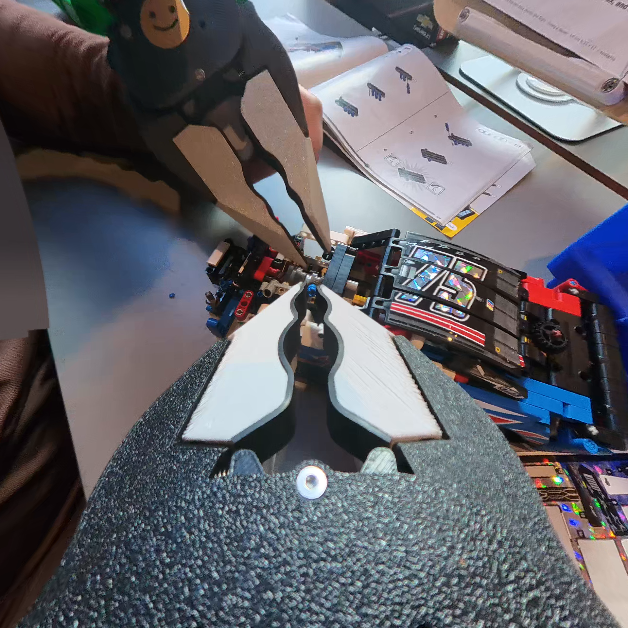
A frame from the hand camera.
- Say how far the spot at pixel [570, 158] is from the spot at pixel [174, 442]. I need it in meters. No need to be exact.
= 0.51
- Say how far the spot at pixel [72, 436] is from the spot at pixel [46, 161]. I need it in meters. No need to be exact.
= 0.31
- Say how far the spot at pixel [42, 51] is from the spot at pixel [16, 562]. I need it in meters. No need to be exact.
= 0.41
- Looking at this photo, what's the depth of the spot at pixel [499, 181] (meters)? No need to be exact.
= 0.31
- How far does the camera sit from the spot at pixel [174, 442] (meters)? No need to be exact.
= 0.06
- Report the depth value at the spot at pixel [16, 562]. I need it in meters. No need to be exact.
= 0.19
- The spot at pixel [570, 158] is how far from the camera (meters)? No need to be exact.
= 0.34
